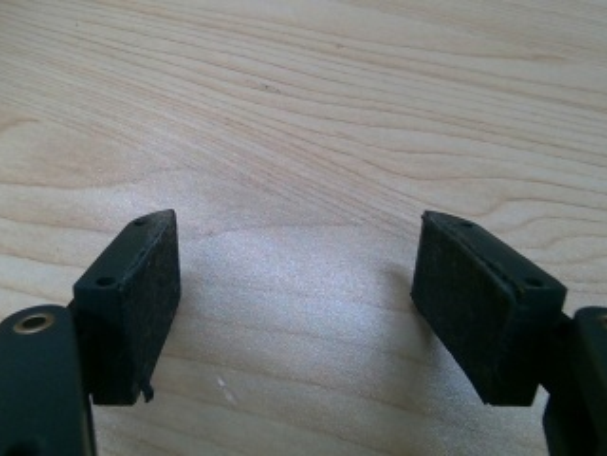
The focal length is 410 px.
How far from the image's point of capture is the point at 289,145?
0.13 meters

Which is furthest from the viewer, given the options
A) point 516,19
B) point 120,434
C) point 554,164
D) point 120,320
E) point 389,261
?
point 516,19

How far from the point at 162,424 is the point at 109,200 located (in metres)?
0.06

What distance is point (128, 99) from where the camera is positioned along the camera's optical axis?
0.444 feet

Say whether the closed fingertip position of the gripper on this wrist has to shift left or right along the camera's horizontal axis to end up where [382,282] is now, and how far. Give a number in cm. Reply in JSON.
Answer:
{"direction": "right", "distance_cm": 2.3}

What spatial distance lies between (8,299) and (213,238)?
0.06 meters

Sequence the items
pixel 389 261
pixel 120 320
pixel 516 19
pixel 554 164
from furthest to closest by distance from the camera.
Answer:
pixel 516 19
pixel 554 164
pixel 389 261
pixel 120 320

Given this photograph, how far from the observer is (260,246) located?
11.4 cm

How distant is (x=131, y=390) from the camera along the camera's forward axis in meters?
0.07

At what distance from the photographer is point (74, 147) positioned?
4.88 inches

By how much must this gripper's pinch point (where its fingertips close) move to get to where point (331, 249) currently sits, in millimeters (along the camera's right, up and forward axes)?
(9, 0, 3)

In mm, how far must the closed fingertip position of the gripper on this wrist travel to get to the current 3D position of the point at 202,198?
33

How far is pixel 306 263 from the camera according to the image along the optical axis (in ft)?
0.37

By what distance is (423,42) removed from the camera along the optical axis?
0.530 feet

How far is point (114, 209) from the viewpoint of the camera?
0.12 m

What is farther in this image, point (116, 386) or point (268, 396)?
point (268, 396)

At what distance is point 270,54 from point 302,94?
2.3 cm

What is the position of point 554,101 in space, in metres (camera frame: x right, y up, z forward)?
(0.087, 0.044, 0.152)

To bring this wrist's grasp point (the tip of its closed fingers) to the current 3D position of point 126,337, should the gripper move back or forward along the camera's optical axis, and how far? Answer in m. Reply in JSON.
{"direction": "back", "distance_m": 0.049}

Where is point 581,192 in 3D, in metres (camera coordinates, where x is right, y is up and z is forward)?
(0.084, 0.011, 0.134)

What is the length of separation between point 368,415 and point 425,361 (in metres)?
0.02

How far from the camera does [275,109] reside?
0.455ft

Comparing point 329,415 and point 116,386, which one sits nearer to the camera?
point 116,386

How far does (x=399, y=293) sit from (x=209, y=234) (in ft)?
0.17

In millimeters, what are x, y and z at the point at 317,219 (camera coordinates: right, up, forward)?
(4, 2, 120)

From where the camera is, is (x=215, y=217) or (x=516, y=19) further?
(x=516, y=19)

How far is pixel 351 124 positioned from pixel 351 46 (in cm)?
3.9
